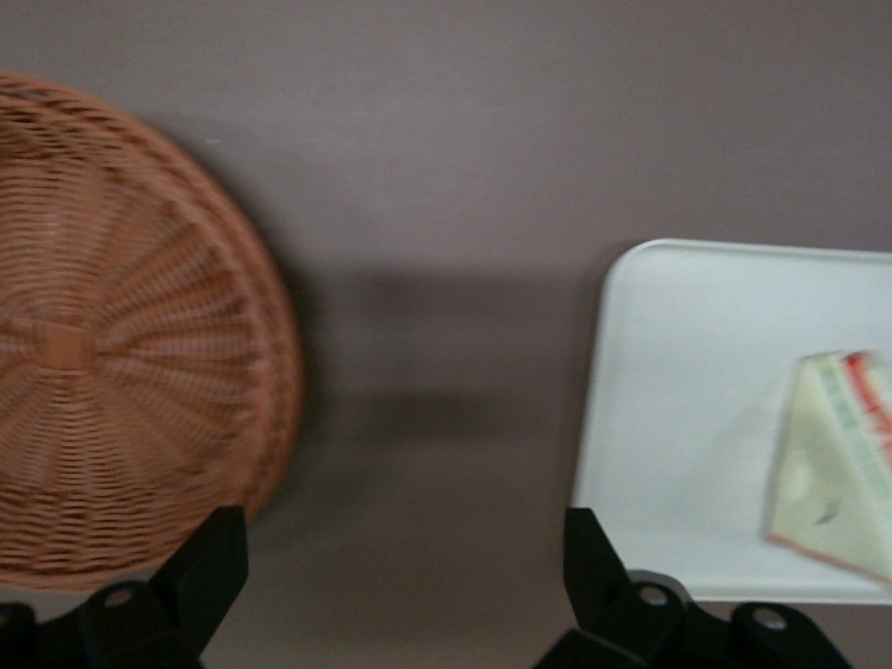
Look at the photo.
* **basket position in the image:** (98, 349)
* **sideways alignment to the pale tray at (682, 420):** right: 7 inches
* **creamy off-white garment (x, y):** can't see any creamy off-white garment
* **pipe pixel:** not in the image
